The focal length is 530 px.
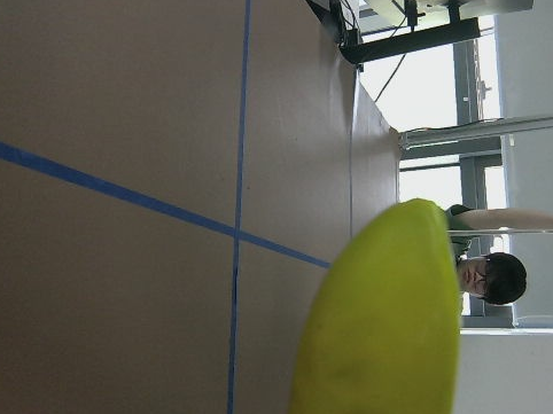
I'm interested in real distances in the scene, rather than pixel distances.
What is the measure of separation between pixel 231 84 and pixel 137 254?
0.227 meters

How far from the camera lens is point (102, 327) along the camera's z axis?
0.376m

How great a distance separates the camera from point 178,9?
0.482m

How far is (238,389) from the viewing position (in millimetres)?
530

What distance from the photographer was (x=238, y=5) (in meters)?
0.584

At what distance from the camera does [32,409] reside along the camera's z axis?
32.1cm

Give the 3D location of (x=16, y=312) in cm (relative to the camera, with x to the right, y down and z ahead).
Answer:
(-15.2, 6.2, 31.6)

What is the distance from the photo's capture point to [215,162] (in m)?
0.520

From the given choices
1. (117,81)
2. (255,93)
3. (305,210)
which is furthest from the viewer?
(305,210)

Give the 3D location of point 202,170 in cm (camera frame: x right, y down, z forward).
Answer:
(-6.9, -3.4, 49.9)

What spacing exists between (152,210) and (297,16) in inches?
16.64

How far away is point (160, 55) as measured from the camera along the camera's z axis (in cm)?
45.4

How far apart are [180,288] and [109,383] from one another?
10.3cm

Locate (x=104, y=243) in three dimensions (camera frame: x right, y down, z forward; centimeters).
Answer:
(-12.1, 2.6, 38.2)

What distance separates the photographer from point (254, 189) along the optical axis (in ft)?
1.929

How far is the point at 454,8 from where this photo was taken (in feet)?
3.402

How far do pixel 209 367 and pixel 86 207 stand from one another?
7.90 inches

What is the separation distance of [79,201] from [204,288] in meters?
0.162

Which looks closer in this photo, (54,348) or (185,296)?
(54,348)

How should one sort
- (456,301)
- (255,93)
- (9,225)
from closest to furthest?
(456,301) → (9,225) → (255,93)

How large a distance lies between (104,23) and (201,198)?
6.71 inches

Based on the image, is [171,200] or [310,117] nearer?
[171,200]

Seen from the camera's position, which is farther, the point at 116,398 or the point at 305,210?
the point at 305,210
